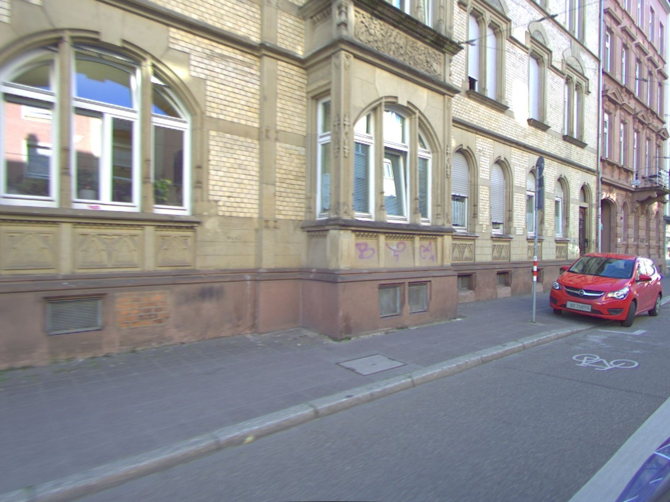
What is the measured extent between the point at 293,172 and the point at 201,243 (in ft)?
6.59

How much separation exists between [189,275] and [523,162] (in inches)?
432

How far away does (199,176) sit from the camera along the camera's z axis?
6260 millimetres

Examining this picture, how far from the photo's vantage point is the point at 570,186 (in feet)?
51.2

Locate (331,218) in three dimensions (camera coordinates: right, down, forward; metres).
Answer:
(-0.07, -0.51, 6.77)

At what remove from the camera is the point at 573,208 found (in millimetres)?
15680

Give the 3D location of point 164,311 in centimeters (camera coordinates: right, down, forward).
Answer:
(-241, 83, 586)

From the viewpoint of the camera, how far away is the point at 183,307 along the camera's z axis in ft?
19.8

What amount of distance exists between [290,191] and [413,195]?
2.41 m

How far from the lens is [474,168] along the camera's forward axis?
37.5ft

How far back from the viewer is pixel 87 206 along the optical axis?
553 centimetres

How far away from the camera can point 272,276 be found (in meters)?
6.89

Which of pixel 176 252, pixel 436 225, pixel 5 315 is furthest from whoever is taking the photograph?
pixel 436 225

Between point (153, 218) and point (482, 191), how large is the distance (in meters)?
8.81

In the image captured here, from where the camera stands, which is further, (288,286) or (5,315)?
(288,286)

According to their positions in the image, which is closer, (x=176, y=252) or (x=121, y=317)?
(x=121, y=317)

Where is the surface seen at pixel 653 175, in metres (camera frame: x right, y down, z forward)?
(15.26, -3.49, 19.97)

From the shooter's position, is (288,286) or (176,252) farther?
(288,286)

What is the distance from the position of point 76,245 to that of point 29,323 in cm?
101

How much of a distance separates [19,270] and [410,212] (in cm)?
618

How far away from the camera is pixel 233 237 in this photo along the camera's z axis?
6632 mm

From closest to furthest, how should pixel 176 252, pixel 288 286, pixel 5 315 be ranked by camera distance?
pixel 5 315, pixel 176 252, pixel 288 286

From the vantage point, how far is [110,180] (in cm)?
597
